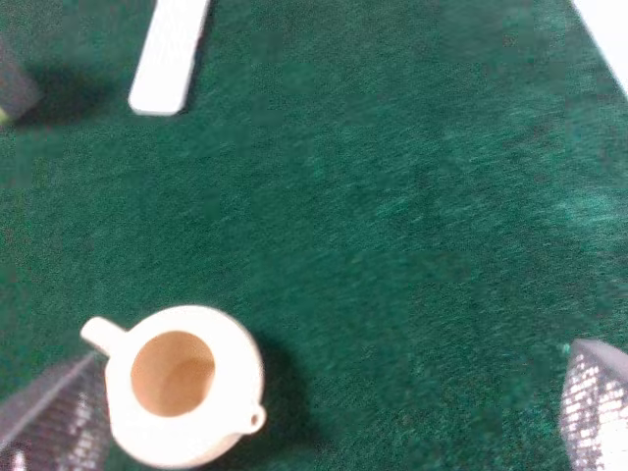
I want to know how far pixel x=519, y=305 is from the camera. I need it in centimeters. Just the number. 39.0
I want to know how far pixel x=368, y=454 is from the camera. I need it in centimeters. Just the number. 35.2
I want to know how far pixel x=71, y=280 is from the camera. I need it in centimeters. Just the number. 41.1
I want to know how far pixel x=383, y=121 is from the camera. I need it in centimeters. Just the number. 45.9
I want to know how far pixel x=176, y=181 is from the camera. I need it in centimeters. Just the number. 44.3
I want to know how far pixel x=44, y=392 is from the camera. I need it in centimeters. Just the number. 9.9
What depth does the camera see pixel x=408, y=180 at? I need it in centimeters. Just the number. 43.5
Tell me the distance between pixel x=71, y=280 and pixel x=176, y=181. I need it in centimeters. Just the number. 10.2
